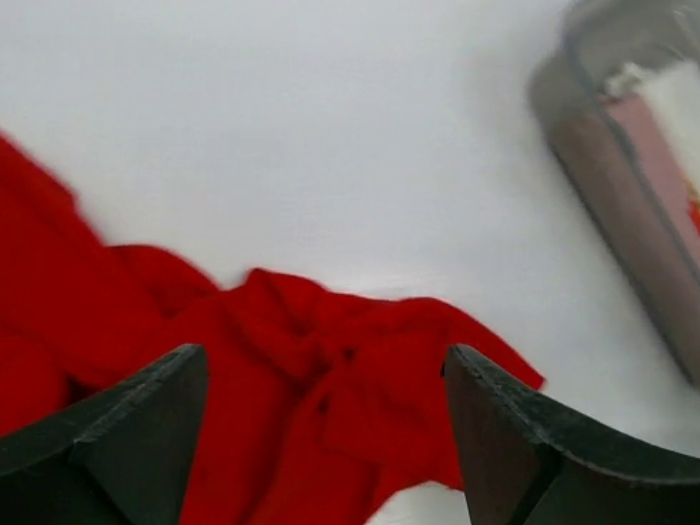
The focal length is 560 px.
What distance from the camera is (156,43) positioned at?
401 millimetres

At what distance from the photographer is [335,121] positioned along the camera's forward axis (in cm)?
43.8

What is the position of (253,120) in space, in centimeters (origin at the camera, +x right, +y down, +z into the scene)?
(-7.1, -10.4, 41.6)

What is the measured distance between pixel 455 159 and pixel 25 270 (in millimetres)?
327

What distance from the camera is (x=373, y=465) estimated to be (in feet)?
1.285

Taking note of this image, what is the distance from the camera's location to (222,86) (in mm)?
412

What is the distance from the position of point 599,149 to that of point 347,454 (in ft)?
1.009

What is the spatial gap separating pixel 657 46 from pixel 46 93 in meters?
0.543

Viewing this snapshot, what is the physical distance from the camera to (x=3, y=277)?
0.324 m

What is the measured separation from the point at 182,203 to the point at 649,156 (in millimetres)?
378

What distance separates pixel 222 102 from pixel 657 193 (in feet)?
1.154

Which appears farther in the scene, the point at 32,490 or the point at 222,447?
the point at 222,447

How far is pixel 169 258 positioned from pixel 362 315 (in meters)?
0.140

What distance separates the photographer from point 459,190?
18.33 inches

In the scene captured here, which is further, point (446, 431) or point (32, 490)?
point (446, 431)

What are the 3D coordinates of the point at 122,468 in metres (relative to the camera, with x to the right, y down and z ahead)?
(-0.038, 0.034, 0.091)

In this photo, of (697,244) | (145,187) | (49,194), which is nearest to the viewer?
(49,194)

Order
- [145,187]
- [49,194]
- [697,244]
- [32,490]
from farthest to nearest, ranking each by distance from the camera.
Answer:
1. [697,244]
2. [145,187]
3. [49,194]
4. [32,490]

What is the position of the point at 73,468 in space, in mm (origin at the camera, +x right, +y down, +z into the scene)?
(-38, 28, 75)

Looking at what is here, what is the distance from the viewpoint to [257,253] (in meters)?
0.398

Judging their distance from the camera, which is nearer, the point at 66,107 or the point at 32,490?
the point at 32,490

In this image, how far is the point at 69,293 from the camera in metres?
0.330

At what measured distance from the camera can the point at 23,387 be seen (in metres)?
0.311
